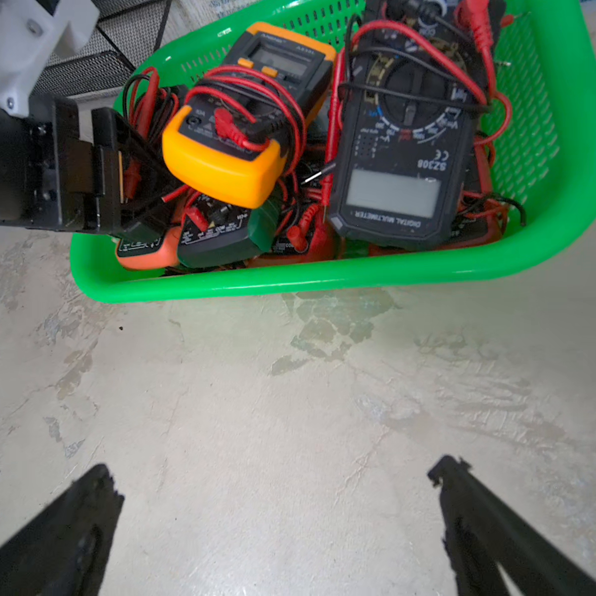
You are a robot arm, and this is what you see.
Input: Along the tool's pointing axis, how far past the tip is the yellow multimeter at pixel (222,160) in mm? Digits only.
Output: 130
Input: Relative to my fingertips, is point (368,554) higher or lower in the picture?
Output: lower
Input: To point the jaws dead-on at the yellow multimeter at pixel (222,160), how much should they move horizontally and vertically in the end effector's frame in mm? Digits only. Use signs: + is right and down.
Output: (-30, -68)
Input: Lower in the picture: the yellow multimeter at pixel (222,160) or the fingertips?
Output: the fingertips
